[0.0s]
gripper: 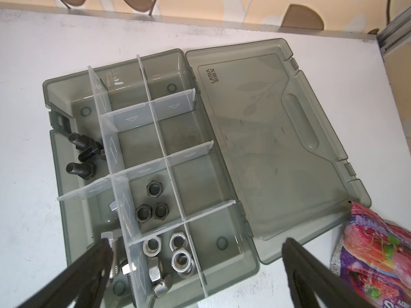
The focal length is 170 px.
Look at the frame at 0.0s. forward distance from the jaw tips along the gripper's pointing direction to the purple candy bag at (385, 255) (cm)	6.9
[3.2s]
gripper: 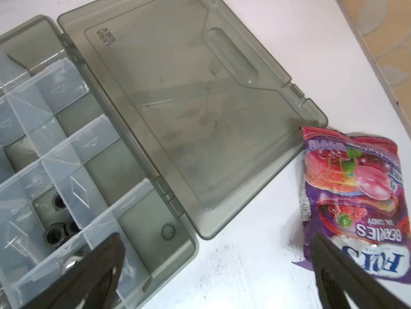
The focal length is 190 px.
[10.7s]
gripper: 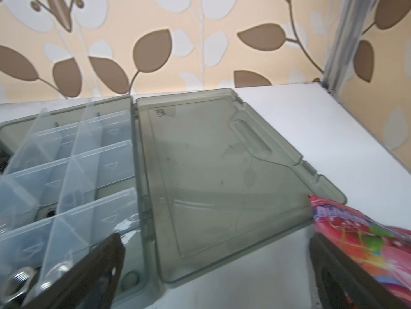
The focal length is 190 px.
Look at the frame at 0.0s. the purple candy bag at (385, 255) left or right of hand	right
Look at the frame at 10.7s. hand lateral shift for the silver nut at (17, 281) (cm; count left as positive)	17.7
